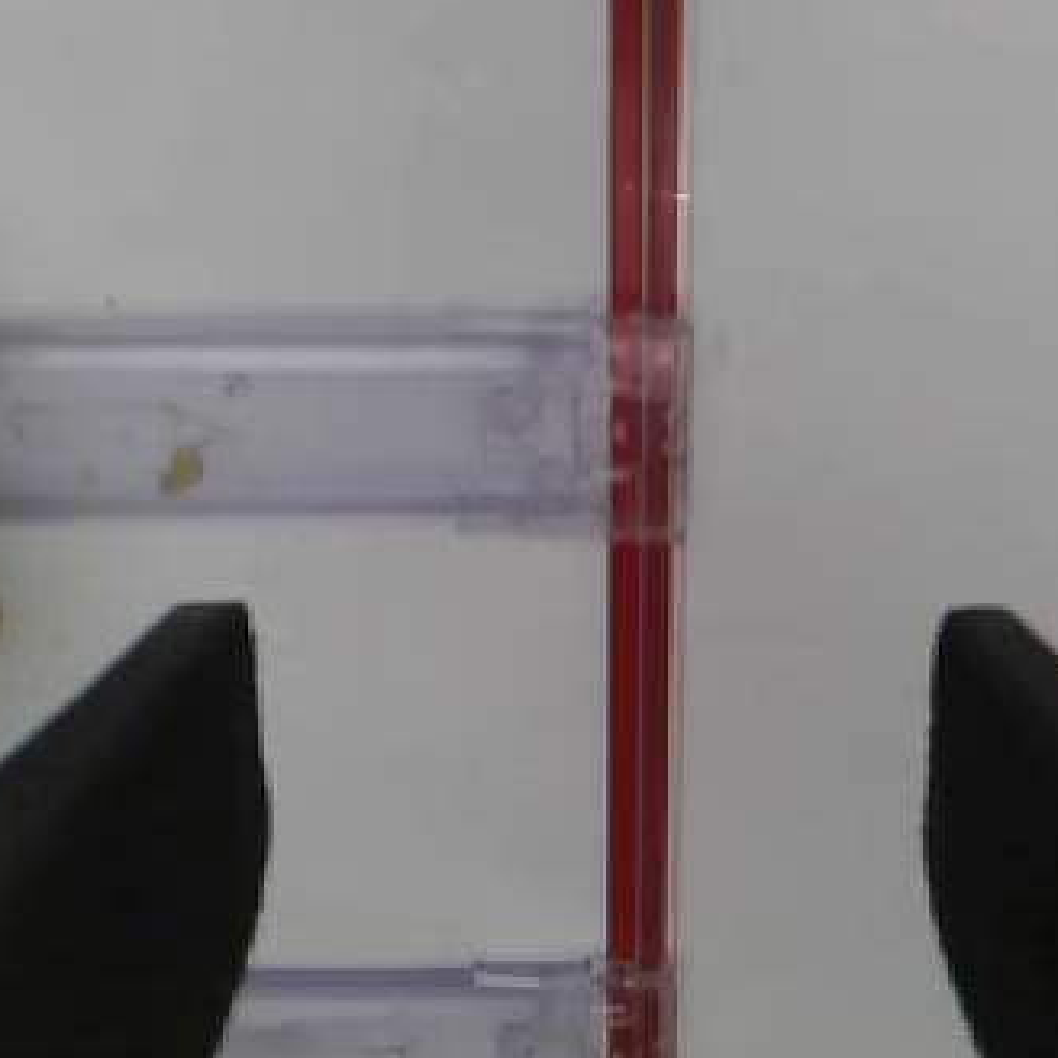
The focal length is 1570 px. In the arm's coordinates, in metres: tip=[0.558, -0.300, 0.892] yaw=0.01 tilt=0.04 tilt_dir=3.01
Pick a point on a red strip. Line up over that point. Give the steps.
Red strip: pixel (649, 56)
Going straight down, the gripper lands at: (628, 217)
Offset right in the picture ≈ 0.003 m
Offset up in the picture ≈ 0.025 m
Picture right, in the arm's axes = (cos(yaw), sin(yaw)) = (cos(0.01), sin(0.01)) = (1.000, 0.010)
Picture up, in the arm's axes = (-sin(yaw), cos(yaw)) = (-0.010, 1.000)
Move = offset right × picture right + offset up × picture up = 0.003 × (1.000, 0.010) + 0.025 × (-0.010, 1.000) = (0.003, 0.025) m
Goal = tip + move = (0.558, -0.300) + (0.003, 0.025) = (0.561, -0.275) m
Distance to move = √(0.003² + 0.025²) = 0.025 m
Lined up before moving (within 0.02 m)? 0.025 ≥ 0.02, so no
